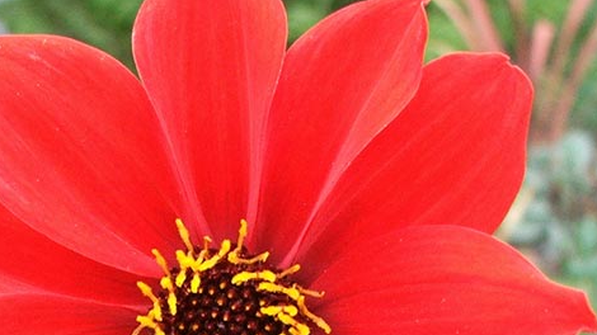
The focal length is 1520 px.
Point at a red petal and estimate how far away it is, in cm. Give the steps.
Location: (441, 320)
Endpoints: (329, 322), (593, 315)
Size in pixels = √((593 - 329)² + (322 - 315)²) = 264 px
Actual size ≈ 3.5 cm
Distance = focal length · actual size / size in pixels = 1520 · 3.5 / 264 = 20.2 cm
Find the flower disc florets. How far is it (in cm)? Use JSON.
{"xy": [222, 334], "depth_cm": 22.6}
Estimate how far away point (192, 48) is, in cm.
21.3
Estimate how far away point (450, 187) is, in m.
0.211
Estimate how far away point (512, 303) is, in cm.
19.7
